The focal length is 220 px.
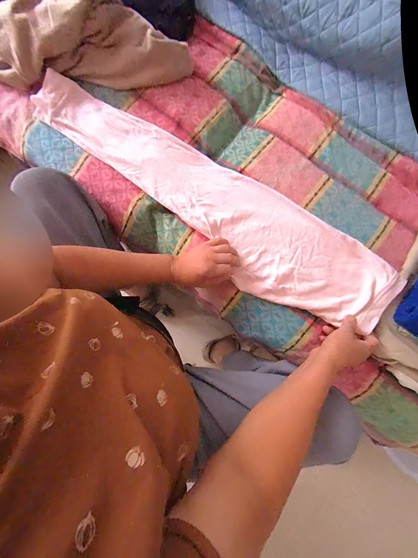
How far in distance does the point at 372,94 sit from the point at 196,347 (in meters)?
0.94

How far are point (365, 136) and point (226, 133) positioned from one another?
1.108 feet

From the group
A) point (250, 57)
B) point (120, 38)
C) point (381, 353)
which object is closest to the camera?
point (381, 353)

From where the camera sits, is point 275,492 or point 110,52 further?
point 110,52

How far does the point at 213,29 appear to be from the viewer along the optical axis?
1.795 ft

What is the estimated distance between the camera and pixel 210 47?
54.2 cm

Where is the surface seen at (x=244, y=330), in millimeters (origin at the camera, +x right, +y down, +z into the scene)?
(83, 123, 514)

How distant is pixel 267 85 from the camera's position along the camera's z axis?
1.875 ft

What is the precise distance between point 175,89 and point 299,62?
12.34 inches

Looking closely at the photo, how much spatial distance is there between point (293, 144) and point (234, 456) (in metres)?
0.64

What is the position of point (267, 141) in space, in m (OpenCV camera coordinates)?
(0.142, -0.332, 0.523)

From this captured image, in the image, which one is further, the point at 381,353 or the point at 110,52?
the point at 110,52

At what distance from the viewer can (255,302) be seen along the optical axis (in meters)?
0.47

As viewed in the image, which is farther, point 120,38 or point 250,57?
point 250,57

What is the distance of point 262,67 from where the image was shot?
22.40 inches

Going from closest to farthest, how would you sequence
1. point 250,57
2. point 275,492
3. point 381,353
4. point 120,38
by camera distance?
point 275,492
point 381,353
point 120,38
point 250,57

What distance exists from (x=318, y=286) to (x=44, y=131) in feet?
2.35

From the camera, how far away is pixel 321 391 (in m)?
0.34

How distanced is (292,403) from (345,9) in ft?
2.54

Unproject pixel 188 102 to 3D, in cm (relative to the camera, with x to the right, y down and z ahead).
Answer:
(-4.8, -41.9, 51.5)

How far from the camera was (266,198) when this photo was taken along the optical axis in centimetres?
47.7

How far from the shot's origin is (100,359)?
9.61 inches

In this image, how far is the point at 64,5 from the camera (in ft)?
1.40
